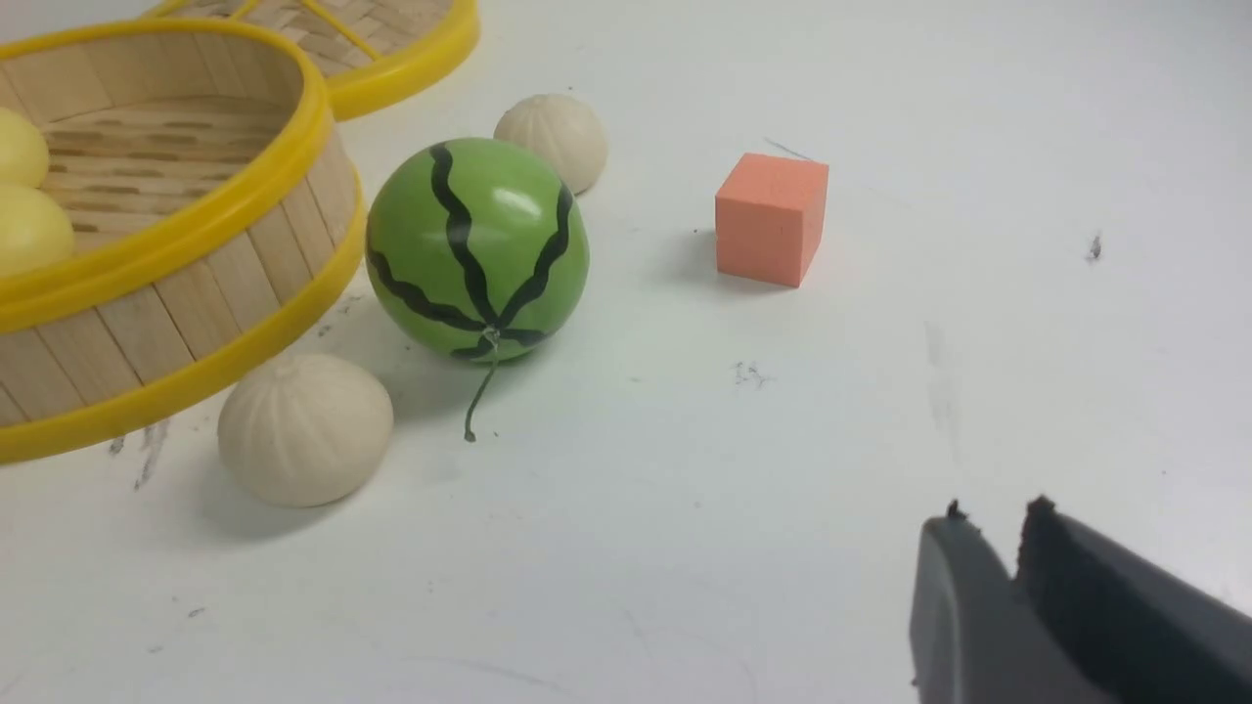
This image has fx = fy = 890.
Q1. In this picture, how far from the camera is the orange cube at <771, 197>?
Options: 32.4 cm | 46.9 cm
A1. 32.4 cm

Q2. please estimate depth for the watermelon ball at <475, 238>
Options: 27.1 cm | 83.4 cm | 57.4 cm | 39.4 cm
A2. 27.1 cm

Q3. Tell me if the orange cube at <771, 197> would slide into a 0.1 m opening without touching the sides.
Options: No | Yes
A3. Yes

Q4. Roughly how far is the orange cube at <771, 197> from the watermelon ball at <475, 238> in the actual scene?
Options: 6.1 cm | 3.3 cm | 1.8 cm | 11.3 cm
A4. 11.3 cm

